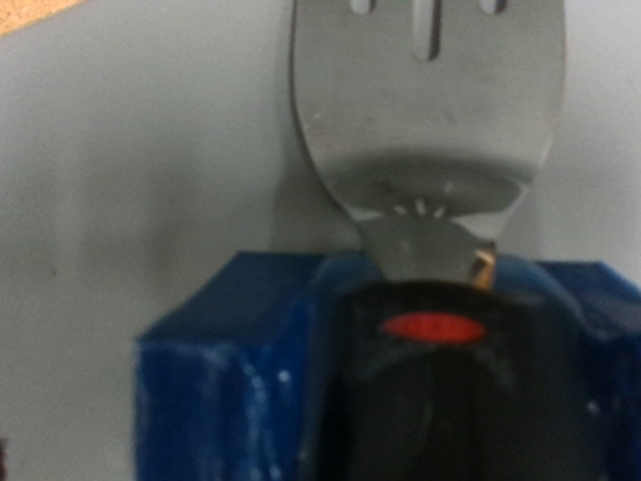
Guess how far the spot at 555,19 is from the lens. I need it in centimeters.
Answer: around 9.4 cm
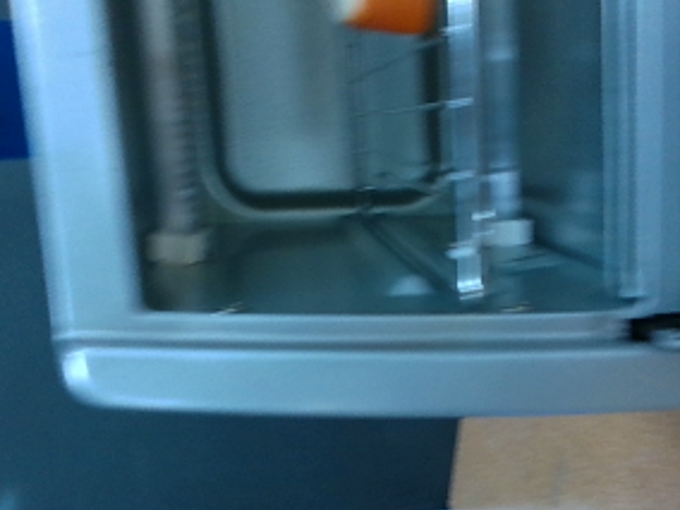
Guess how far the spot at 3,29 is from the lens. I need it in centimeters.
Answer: around 26.2 cm
